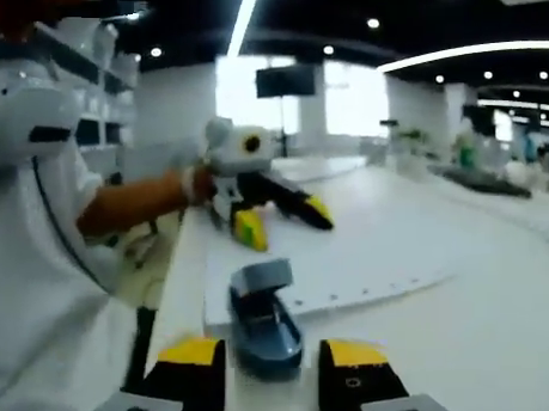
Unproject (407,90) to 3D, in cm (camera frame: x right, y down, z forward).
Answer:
(286.9, -255.5, 458.0)

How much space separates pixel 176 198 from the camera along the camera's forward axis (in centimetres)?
40.6

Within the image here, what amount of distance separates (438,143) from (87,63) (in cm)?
600.3

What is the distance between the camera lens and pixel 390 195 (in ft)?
1.495

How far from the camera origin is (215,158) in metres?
0.310

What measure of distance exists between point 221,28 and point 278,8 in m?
0.923

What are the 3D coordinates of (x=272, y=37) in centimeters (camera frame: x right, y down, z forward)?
(-1.8, -277.2, 352.2)

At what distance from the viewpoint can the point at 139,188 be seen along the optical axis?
403 millimetres

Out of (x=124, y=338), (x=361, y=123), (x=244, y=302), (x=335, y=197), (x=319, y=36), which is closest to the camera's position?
(x=244, y=302)

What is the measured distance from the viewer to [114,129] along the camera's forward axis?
269.6 centimetres

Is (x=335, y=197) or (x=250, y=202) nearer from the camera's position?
(x=250, y=202)

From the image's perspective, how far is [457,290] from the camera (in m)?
0.151

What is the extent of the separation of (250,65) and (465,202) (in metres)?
4.633

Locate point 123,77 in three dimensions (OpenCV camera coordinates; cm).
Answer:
(-196.1, -175.7, 262.8)

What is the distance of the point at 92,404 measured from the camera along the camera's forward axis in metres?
0.123

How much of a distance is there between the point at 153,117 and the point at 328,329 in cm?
473.7

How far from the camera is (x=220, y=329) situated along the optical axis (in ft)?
0.446

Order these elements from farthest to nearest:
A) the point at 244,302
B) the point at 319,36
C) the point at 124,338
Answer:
1. the point at 319,36
2. the point at 124,338
3. the point at 244,302

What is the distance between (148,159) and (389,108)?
4.548 meters

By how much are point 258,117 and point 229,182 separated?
4328mm

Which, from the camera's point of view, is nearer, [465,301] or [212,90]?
[465,301]

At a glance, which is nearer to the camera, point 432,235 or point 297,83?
point 432,235

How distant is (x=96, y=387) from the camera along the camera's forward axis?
14.3 cm
